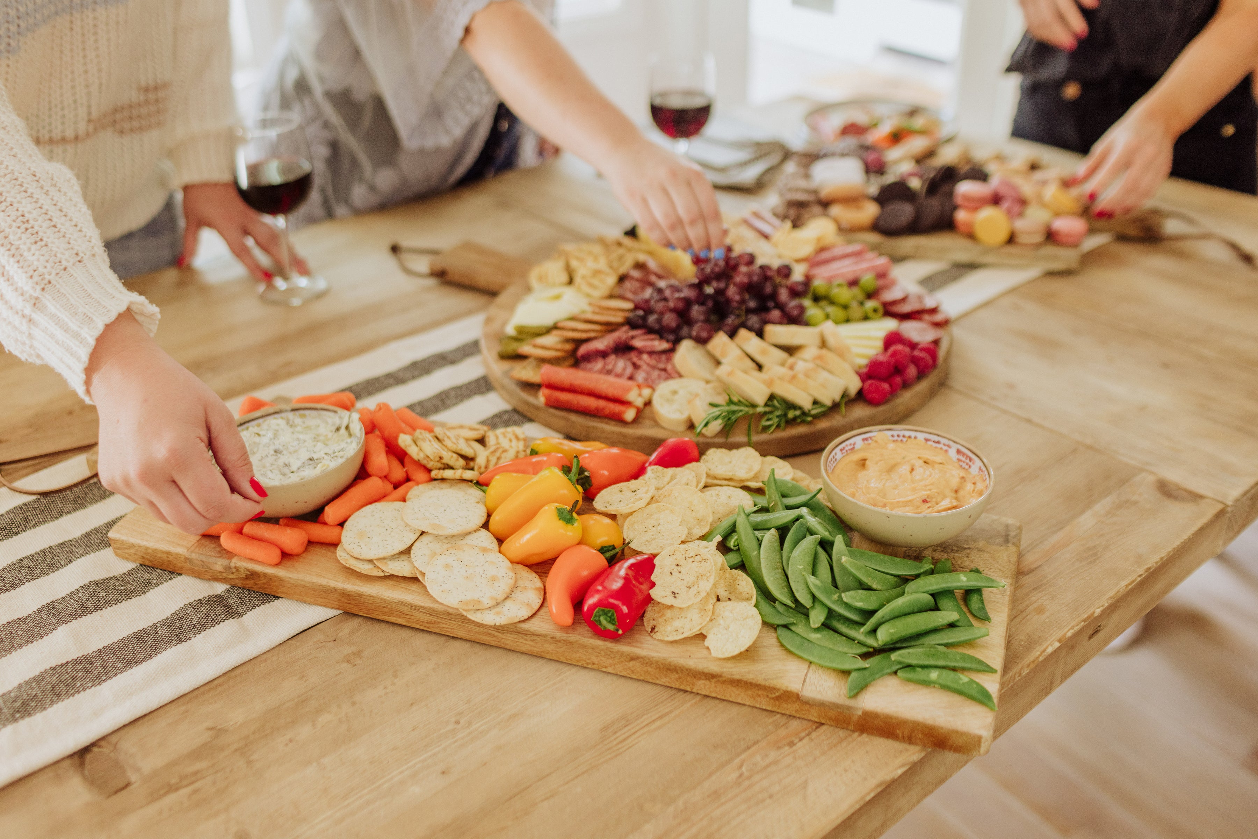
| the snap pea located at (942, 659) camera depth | 0.875 meters |
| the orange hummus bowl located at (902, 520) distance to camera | 0.935 meters |
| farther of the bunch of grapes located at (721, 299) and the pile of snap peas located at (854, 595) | the bunch of grapes |
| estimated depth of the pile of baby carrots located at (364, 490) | 1.027 meters |
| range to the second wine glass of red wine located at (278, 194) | 1.308 meters |
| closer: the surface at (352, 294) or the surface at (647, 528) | the surface at (647, 528) |
